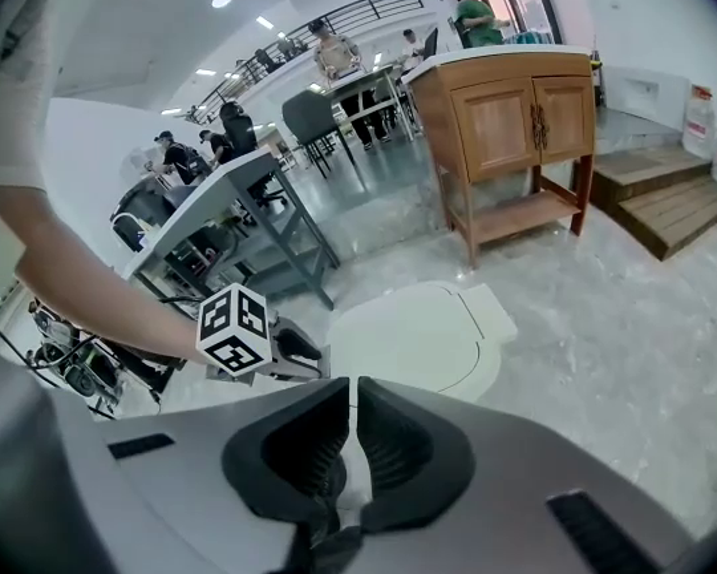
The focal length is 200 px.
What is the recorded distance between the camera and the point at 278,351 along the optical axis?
27.8 cm

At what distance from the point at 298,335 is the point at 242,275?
1.209 m

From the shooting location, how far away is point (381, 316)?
1.180 feet

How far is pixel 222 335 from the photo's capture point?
0.192 metres

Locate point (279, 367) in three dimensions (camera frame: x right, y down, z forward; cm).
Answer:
(-11.3, 11.6, 26.8)

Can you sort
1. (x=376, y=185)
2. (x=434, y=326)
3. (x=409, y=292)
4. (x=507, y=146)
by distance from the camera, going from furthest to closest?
(x=376, y=185) → (x=507, y=146) → (x=409, y=292) → (x=434, y=326)

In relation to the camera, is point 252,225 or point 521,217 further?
point 252,225

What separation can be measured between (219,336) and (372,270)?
944mm

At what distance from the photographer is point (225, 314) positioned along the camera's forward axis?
202 mm

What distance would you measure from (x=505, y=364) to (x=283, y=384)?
876mm

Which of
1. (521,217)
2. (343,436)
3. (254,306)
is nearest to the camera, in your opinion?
(343,436)

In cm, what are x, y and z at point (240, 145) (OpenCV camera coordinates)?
(-108.7, -130.1, 146.5)

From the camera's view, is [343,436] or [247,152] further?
[247,152]

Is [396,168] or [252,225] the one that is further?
[252,225]

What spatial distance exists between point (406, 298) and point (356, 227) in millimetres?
829

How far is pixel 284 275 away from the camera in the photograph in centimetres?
111.1

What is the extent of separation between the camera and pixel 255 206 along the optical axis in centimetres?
64.9

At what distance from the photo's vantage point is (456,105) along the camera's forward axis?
392mm

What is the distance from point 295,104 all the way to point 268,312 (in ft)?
6.258

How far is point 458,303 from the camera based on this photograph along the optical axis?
0.313 metres

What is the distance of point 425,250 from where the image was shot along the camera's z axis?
102.6cm

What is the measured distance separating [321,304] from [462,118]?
999 millimetres

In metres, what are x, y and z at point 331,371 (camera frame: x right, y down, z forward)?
(-0.047, 0.147, 0.334)
